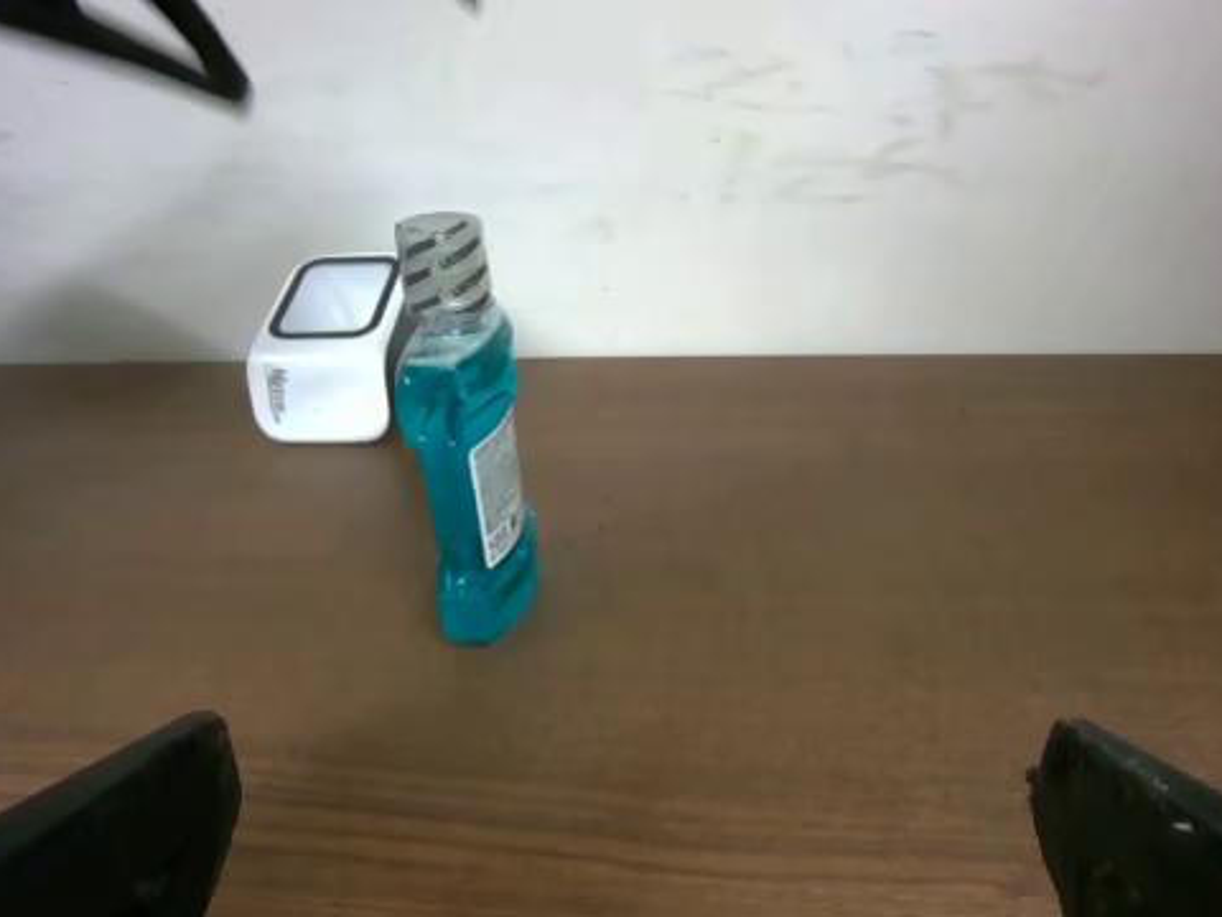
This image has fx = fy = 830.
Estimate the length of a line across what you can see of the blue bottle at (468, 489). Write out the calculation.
True size ≈ 17.6 cm
Endpoints: (435, 216), (487, 643)
Size in the image = √((487 − 435)² + (643 − 216)²) = 430 px
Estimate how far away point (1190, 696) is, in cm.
31.4
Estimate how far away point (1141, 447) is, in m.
0.48
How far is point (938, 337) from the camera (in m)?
0.61
